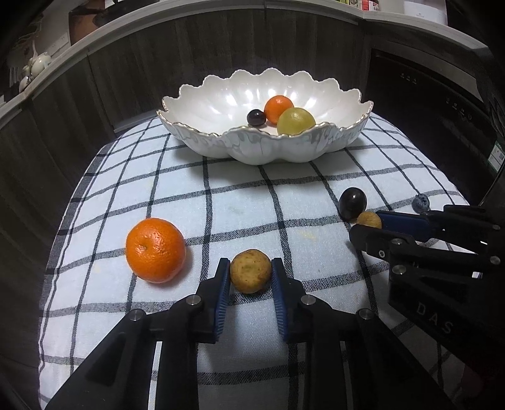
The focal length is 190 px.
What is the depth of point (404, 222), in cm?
10.7
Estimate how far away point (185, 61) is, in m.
0.434
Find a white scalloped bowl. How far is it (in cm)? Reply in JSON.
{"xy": [208, 104], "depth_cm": 28.4}
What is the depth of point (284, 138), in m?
0.140
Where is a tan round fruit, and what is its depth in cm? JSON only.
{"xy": [250, 275], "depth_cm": 10.6}
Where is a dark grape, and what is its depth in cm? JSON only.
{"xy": [256, 117], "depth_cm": 24.1}
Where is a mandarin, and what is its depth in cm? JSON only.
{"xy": [155, 250], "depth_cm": 11.1}
